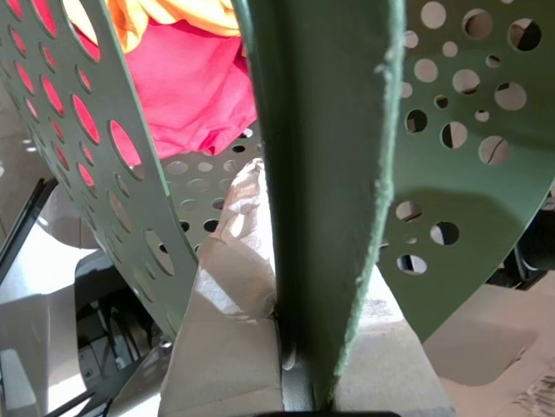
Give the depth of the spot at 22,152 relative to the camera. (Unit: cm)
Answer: 65.3 cm
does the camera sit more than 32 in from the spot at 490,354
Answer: nope
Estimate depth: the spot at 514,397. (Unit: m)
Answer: 0.310 m
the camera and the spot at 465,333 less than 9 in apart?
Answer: nope
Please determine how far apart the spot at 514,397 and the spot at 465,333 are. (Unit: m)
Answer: 0.072 m
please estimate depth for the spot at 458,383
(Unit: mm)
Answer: 333 mm
